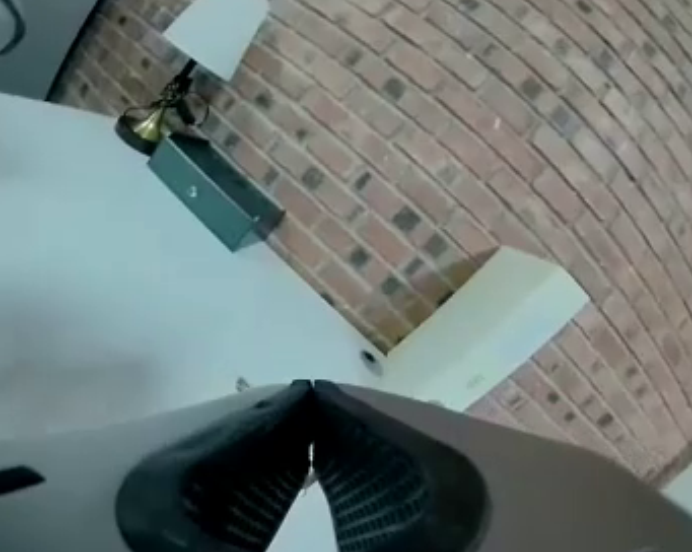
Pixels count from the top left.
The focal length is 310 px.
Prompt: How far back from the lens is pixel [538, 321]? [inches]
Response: 13.6

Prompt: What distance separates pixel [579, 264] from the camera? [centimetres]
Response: 55.4

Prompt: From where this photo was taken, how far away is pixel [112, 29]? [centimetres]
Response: 53.8

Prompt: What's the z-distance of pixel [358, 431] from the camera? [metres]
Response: 0.087

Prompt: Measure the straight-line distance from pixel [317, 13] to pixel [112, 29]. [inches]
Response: 24.3

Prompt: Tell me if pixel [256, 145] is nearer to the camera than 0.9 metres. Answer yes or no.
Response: yes

